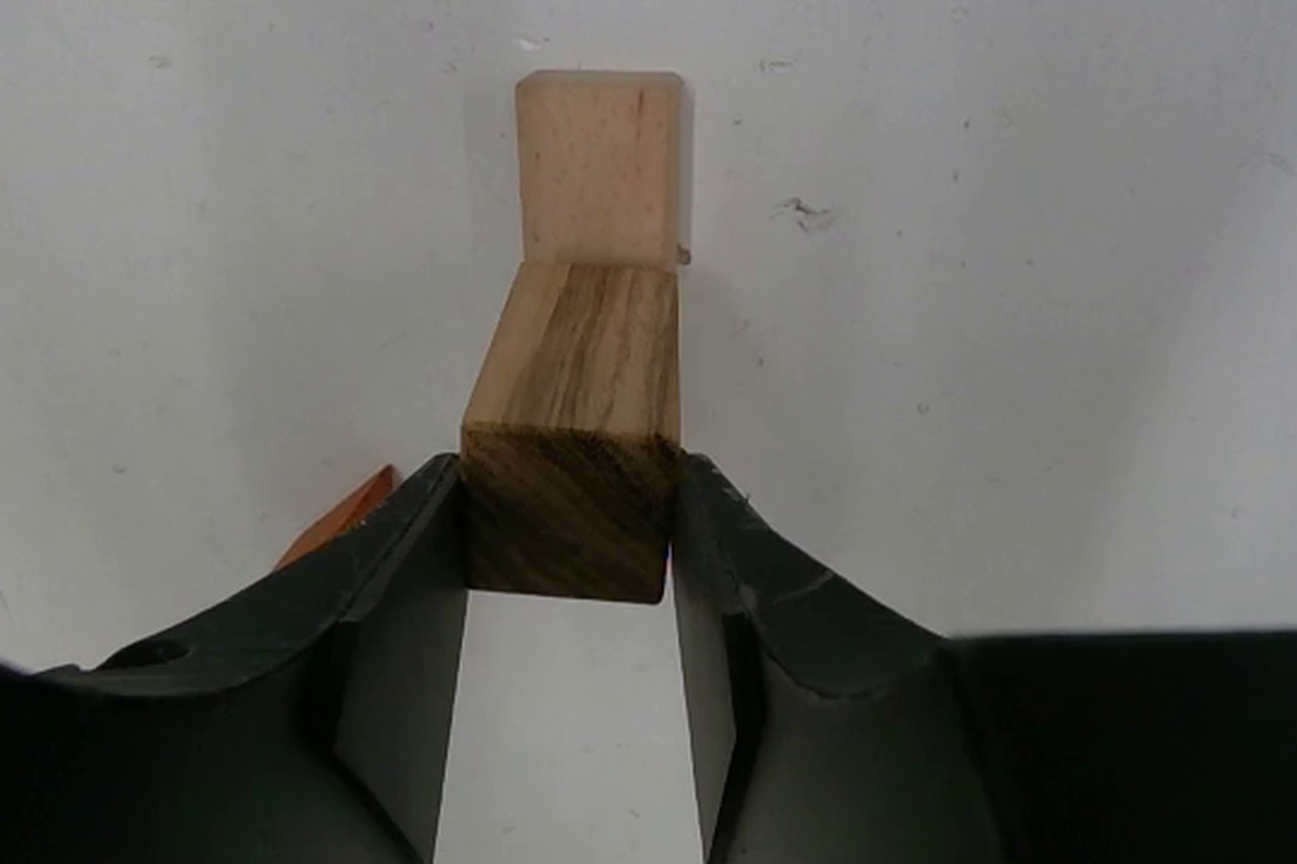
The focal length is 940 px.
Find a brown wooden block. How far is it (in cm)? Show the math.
Pixel: (573, 456)
Endpoints: (463, 424), (677, 437)
Size in pixels = √((677 - 463)² + (437 - 424)²) = 214 px
Physical size ≈ 3.0 cm
Depth = focal length × physical size / size in pixels = 940 × 3.0 / 214 = 13.2 cm
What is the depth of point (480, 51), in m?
0.19
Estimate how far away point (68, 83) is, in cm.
21.0
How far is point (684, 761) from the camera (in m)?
0.27
